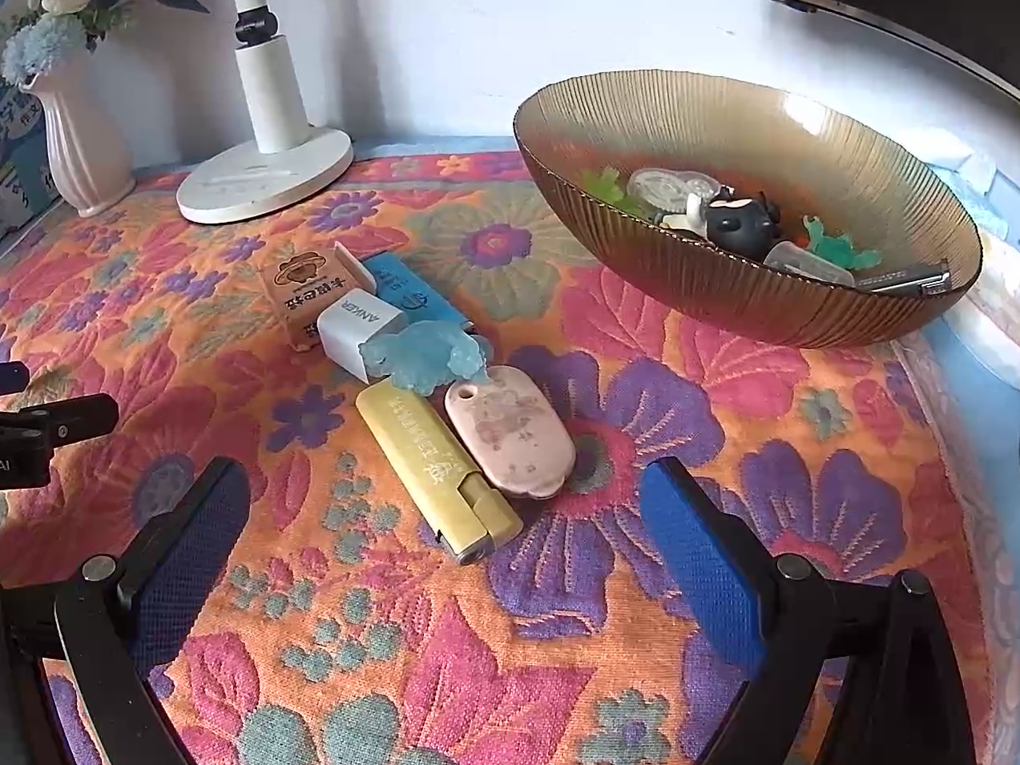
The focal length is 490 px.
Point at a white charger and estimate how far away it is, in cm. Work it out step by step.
Location: (360, 324)
Edges: (335, 362), (374, 296)
Span in pixels = sqrt((374 - 335)**2 + (362 - 296)**2) = 77 px
Real span ~ 3.2 cm
Distance = focal length * real span / span in pixels = 490 * 3.2 / 77 = 20.4 cm
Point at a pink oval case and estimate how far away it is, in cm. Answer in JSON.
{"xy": [512, 433], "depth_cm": 16.4}
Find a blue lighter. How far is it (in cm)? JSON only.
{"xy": [407, 287], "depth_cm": 23.3}
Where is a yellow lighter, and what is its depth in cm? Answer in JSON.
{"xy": [435, 461], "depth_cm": 15.8}
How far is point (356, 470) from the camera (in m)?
0.173
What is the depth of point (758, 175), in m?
0.298
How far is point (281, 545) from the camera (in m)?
0.150
